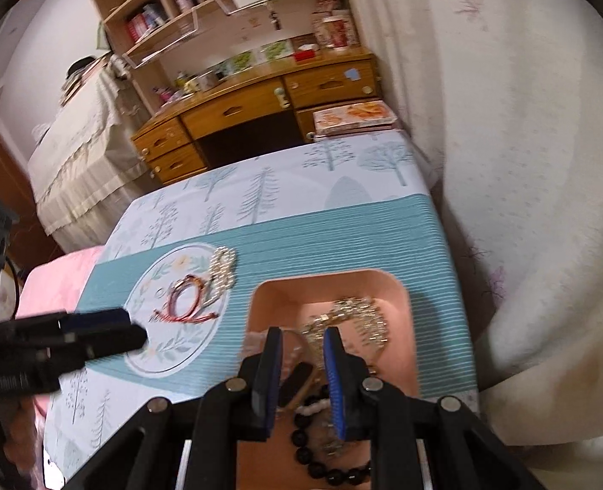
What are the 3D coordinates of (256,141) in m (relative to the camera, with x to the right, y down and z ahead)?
(-0.219, -0.505, 1.186)

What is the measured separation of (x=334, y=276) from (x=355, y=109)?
73.4 cm

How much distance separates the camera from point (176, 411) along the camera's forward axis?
62mm

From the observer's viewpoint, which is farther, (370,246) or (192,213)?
(192,213)

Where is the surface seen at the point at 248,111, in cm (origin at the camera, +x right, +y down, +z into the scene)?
(-21.4, -55.0, 94.9)

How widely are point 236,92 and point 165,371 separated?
1.00 m

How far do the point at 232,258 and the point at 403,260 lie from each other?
199 millimetres

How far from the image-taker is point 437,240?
24.8cm

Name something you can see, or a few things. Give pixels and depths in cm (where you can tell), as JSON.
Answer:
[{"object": "pale curtain", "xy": [535, 187]}, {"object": "silver chain", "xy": [357, 314]}, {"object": "flat printed box", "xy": [357, 117], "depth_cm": 71.4}, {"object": "black bead bracelet", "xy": [331, 467]}, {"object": "pink tray", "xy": [408, 310], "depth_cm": 16.6}, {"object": "watch", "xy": [297, 378]}]

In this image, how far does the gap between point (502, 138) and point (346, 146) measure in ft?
0.86

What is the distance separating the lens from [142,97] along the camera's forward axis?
1092 millimetres

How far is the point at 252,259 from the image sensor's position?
310 mm

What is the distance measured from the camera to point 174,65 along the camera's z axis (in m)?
1.18

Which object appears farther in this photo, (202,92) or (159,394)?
(202,92)

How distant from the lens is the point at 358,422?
6.2 centimetres

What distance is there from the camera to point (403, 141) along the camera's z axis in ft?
1.26

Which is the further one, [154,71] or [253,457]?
[154,71]

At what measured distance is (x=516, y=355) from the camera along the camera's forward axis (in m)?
0.17
